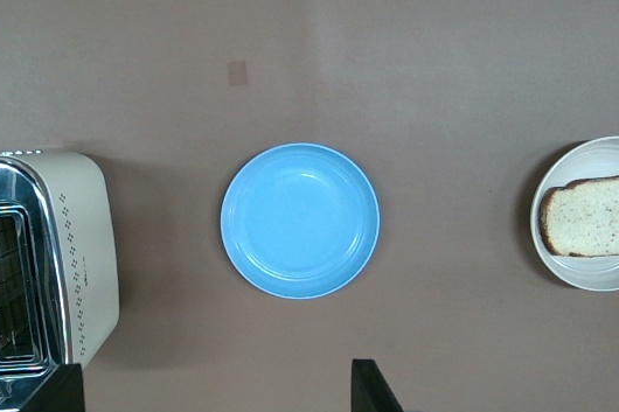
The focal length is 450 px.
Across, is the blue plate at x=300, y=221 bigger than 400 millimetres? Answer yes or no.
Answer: No
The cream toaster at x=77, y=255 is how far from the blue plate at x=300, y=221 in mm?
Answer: Around 273 millimetres
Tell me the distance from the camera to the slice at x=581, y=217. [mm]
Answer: Around 569 millimetres
